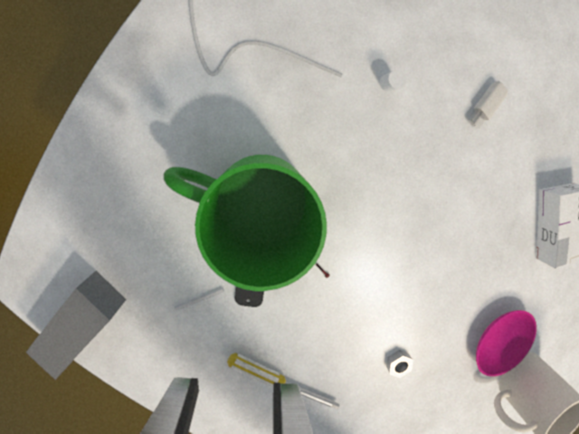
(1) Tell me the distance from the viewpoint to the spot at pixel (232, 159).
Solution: 31.0 cm
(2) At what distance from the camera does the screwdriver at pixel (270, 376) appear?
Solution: 34.5 cm
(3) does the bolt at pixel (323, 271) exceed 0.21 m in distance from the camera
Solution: yes
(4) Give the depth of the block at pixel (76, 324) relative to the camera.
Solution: 28.7 cm
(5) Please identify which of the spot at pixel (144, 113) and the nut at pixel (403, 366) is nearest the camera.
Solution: the spot at pixel (144, 113)
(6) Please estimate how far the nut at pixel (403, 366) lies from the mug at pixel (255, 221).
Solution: 23.3 cm
